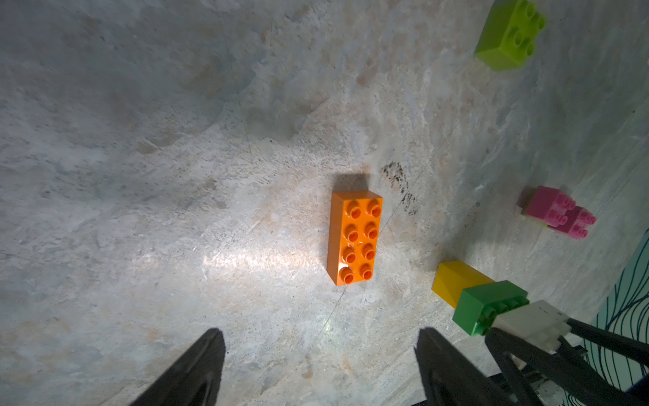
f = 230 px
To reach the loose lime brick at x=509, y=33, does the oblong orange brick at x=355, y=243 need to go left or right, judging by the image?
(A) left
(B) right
B
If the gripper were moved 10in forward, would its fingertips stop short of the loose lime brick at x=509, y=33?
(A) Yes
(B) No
B
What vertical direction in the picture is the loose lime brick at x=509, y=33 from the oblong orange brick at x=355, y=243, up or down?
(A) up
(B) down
A
